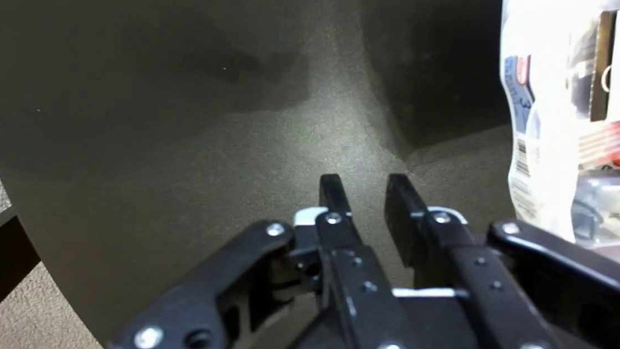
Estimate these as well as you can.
(1) Between point (x=14, y=333) and point (x=343, y=194), which is further from where the shot was taken?
Solution: The more distant is point (x=14, y=333).
(2) Measure point (x=283, y=304) to point (x=14, y=333), straight line.
Solution: Somewhere around 139.4 cm.
(3) Are the camera and point (x=162, y=135) separated by more than 20 cm? (Y/N)
Solution: Y.
(4) What is the depth value of point (x=339, y=172)?
Solution: The camera is 33.0 cm from point (x=339, y=172).
